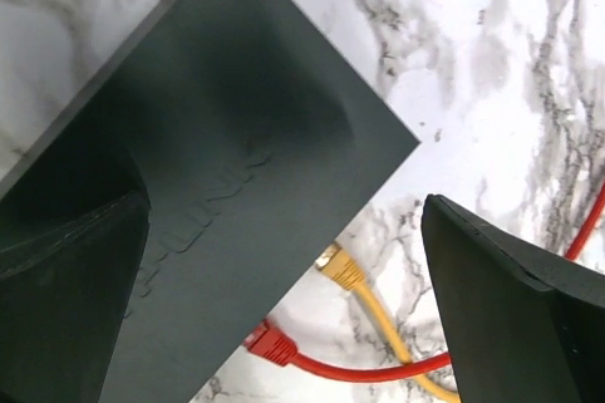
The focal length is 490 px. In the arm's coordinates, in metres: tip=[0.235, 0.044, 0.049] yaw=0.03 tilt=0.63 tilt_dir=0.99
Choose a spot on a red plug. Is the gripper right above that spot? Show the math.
Red plug: at (266, 343)
Going straight down, the gripper lands at: (261, 183)
Gap right in the image ≈ 0.002 m
Gap up in the image ≈ -0.076 m
Image right, in the arm's axes = (cos(yaw), sin(yaw)) = (cos(0.03), sin(0.03)) = (1.000, 0.030)
Image up, in the arm's axes = (-sin(yaw), cos(yaw)) = (-0.030, 1.000)
Move = gap right × image right + gap up × image up = 0.002 × (1.000, 0.030) + (-0.076) × (-0.030, 1.000) = (0.004, -0.076) m
New position = tip + move = (0.235, 0.044) + (0.004, -0.076) = (0.239, -0.032) m
Length of the move = √(0.004² + (-0.076)²) = 0.076 m
Lined up (within 0.02 m)? 0.076 ≥ 0.02, so no
